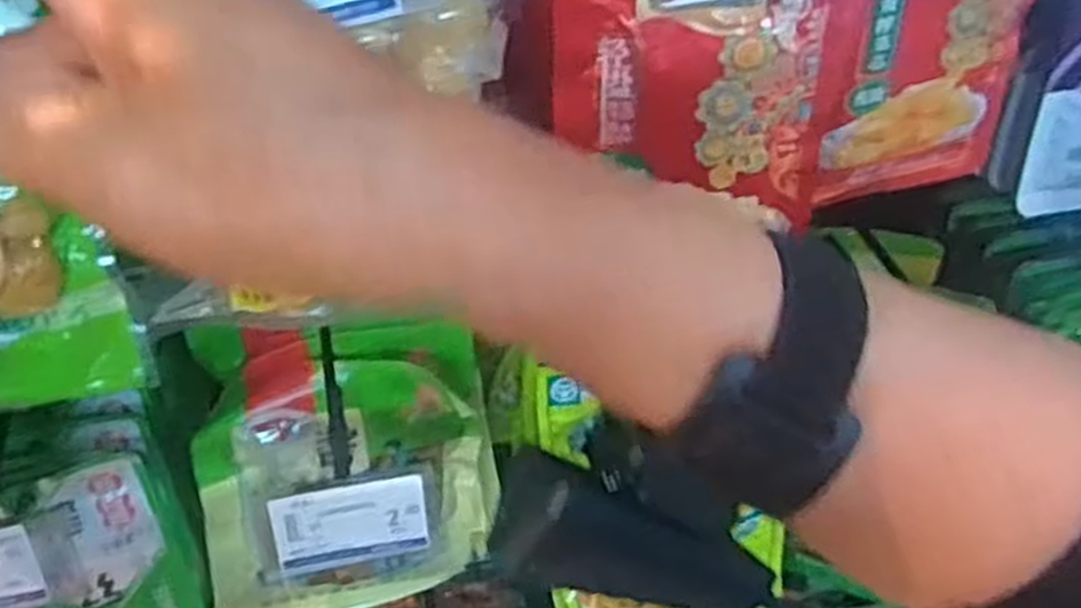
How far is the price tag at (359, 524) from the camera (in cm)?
43.9
